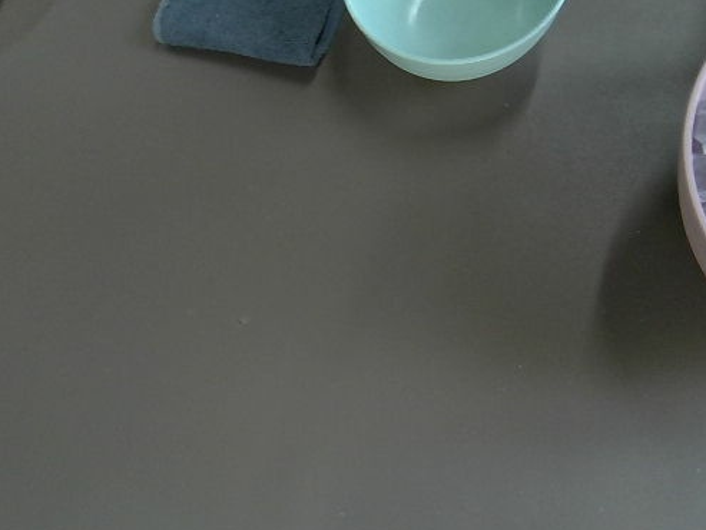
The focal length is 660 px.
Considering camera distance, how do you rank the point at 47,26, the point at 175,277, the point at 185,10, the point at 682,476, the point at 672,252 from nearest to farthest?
the point at 682,476, the point at 672,252, the point at 175,277, the point at 185,10, the point at 47,26

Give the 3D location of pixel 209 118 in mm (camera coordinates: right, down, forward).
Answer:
(-97, -99, 450)

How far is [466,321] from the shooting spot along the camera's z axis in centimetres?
38.1

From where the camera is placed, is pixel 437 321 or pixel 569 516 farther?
pixel 437 321

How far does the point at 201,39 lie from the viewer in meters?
0.455

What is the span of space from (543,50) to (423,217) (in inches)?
5.20

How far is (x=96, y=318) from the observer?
425 mm

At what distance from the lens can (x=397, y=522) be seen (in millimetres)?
359

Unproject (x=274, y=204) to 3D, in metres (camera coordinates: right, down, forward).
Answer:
(-0.050, -0.039, 0.424)

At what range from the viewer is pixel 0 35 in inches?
19.78

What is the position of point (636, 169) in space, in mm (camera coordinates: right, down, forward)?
(167, -56, 386)

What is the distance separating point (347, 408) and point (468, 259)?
11.3cm

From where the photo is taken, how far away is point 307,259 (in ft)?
1.344

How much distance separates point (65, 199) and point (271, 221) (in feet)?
0.485

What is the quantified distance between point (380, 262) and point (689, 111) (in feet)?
0.607

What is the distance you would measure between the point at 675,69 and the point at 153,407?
37.6 cm

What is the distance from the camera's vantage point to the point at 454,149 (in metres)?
0.411

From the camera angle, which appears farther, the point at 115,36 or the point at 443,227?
the point at 115,36

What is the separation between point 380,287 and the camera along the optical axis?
0.396m

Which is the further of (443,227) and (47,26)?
(47,26)

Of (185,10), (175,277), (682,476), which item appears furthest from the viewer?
(185,10)

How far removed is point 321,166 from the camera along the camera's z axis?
1.394 feet

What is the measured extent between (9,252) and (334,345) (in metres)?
0.235
